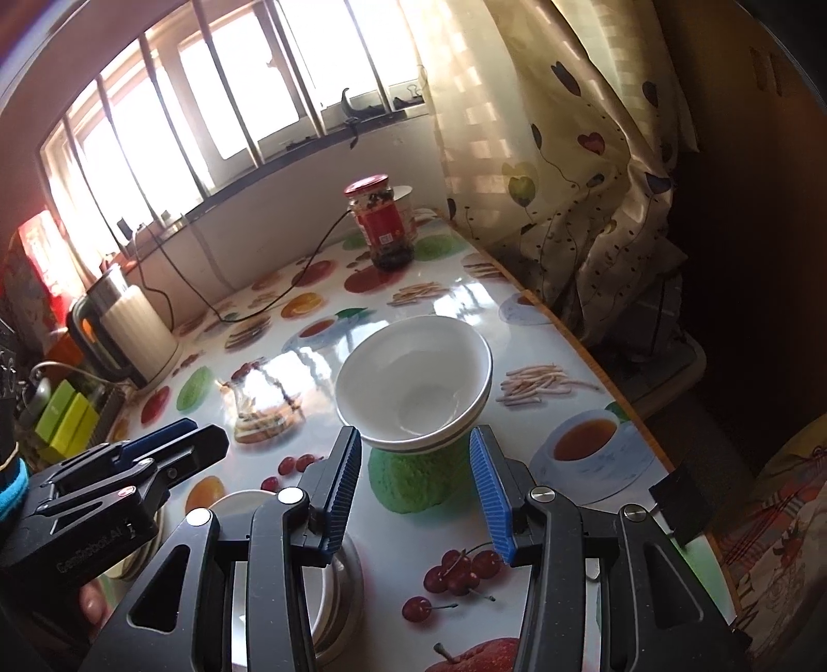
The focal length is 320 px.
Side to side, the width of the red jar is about 6 centimetres.
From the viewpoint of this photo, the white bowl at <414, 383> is 25 centimetres away.
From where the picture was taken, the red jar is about 39 centimetres away.
